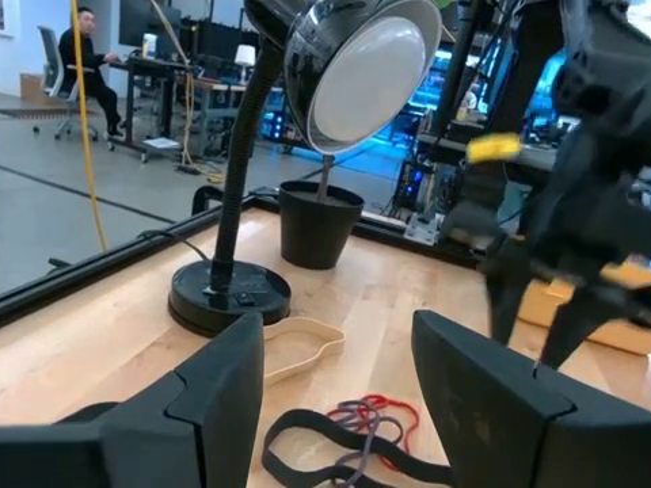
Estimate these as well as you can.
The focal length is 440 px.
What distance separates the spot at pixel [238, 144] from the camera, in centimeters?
41.6 centimeters.
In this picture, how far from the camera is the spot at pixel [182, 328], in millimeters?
408 millimeters.
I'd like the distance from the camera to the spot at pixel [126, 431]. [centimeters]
3.8 centimeters.
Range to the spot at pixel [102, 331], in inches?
14.8 inches.
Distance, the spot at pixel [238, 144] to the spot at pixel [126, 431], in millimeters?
399 millimeters.
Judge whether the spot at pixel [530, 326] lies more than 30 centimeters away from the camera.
Yep.
